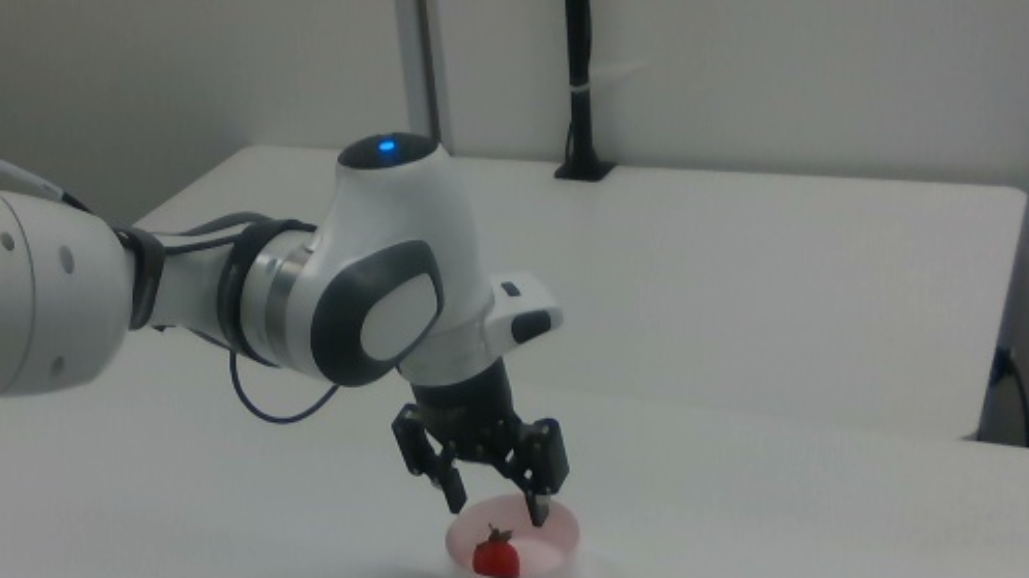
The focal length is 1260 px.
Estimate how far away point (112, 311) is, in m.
0.671
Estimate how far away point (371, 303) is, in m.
0.808
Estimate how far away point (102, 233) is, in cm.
67.8
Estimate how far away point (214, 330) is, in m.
0.885
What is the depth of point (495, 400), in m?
0.959
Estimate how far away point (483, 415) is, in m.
0.958
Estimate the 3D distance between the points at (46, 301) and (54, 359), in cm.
3.4
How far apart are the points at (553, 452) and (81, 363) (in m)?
0.431
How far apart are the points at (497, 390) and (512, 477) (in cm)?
8.2
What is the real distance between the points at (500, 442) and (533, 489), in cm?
5.1
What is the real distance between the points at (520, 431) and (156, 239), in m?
0.321
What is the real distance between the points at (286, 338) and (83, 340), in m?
0.191
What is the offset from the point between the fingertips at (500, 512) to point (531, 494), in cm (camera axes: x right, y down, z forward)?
2.1, -1.9, -5.5
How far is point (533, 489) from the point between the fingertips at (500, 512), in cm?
6.7
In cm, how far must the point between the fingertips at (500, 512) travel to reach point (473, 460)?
7.0
